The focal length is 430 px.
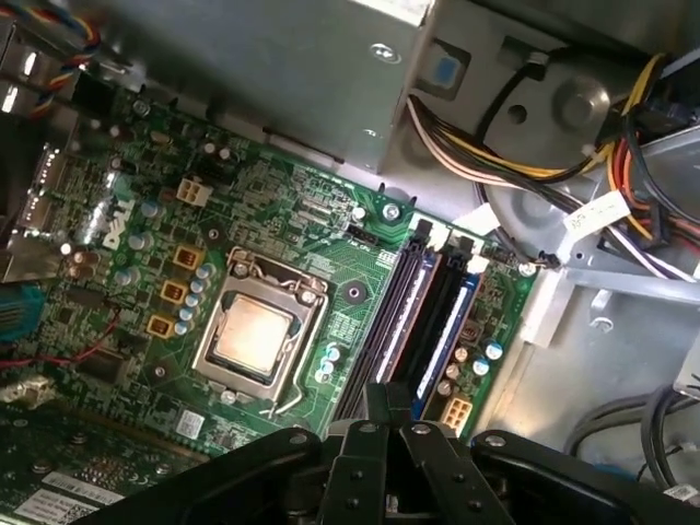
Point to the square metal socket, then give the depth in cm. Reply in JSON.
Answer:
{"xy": [257, 334], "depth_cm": 21.0}

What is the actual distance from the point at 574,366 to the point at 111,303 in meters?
0.243

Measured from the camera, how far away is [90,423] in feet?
0.678

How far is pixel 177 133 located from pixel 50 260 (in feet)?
0.287

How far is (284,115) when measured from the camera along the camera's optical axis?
0.171 m

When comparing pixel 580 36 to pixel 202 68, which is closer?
pixel 202 68

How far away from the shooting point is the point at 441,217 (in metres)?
0.220

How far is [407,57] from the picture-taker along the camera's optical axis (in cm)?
8.0

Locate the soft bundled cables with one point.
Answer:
(492, 164)

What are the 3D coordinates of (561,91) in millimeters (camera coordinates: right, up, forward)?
(107, 89, 217)

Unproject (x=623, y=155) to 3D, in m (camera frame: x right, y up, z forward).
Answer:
(0.109, 0.045, 0.171)

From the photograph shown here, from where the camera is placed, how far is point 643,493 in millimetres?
82

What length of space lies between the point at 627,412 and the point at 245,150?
235mm

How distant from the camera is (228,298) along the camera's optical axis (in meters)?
0.210

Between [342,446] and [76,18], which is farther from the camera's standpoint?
[76,18]

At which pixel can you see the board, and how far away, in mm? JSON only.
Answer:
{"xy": [318, 219], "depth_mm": 212}

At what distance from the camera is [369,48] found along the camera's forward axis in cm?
8.3

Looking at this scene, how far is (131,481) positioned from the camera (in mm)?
181

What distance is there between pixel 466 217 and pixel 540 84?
0.253ft

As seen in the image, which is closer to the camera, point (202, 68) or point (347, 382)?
point (202, 68)
